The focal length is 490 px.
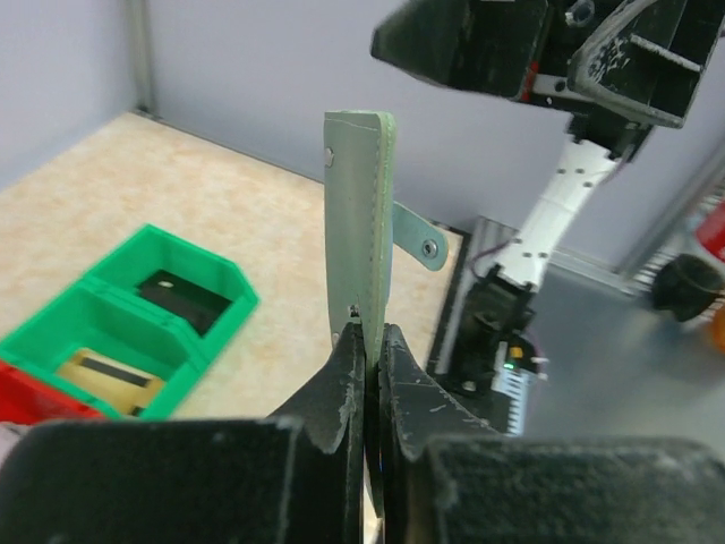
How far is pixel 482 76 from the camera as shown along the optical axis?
0.270 meters

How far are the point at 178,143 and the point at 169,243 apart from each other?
35.5 cm

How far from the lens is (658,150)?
765mm

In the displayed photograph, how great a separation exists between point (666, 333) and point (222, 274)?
74.8 centimetres

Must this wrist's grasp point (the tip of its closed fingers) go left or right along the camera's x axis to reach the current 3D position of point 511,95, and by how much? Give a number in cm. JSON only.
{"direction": "right", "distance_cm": 7.6}

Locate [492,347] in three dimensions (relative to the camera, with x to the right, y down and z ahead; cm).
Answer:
(18.4, 10.7, 69.1)

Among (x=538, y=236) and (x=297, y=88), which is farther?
(x=297, y=88)

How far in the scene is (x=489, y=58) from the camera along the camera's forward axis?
10.44 inches

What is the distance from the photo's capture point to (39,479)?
3.2cm

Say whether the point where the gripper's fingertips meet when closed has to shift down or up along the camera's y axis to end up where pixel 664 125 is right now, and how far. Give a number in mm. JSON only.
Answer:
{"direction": "up", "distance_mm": 82}

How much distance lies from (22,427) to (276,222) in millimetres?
459

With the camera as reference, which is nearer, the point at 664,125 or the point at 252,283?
the point at 664,125

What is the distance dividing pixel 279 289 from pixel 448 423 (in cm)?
67.4

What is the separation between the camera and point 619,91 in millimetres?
186

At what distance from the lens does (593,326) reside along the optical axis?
81.3 cm

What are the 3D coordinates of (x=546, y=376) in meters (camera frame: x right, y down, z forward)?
(0.274, 0.156, 0.720)

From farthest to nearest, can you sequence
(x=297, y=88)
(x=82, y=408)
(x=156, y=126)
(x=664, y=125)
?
(x=156, y=126) → (x=297, y=88) → (x=82, y=408) → (x=664, y=125)

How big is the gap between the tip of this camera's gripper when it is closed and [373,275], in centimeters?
3.6

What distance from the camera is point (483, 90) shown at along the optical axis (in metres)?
0.271

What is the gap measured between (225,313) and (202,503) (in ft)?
2.029

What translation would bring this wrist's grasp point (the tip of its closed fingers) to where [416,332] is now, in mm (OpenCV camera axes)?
(77, 71, 582)

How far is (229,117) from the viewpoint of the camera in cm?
99.2

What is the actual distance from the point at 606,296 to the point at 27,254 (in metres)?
0.936

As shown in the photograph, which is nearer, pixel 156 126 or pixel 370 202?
pixel 370 202

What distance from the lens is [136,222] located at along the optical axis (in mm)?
774

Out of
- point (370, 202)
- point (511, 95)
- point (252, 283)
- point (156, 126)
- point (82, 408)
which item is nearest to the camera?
point (370, 202)

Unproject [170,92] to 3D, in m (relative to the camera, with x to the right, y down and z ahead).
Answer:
(-0.391, -0.367, 1.003)
